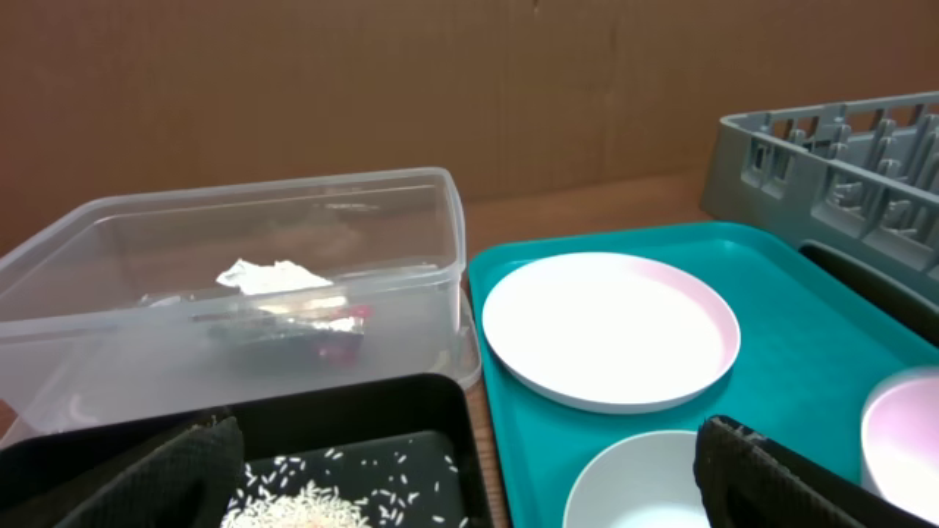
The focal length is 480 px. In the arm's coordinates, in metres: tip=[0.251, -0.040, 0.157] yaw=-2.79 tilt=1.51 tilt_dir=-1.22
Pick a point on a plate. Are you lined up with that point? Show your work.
Plate: at (611, 330)
Where the gripper would land if it went straight down: below the image
Gap right in the image ≈ 0.101 m
Gap up in the image ≈ 0.232 m
Image right, in the arm's axes = (cos(yaw), sin(yaw)) = (cos(-2.79), sin(-2.79)) = (-0.939, -0.344)
Image up, in the arm's axes = (-sin(yaw), cos(yaw)) = (0.344, -0.939)
Move = gap right × image right + gap up × image up = 0.101 × (-0.939, -0.344) + 0.232 × (0.344, -0.939) = (-0.015, -0.253) m
Target = tip + move = (0.251, -0.040) + (-0.015, -0.253) = (0.236, -0.293) m
Length of the move = √((-0.015)² + (-0.253)²) = 0.253 m
Lined up (within 0.02 m)? 0.253 ≥ 0.02, so no
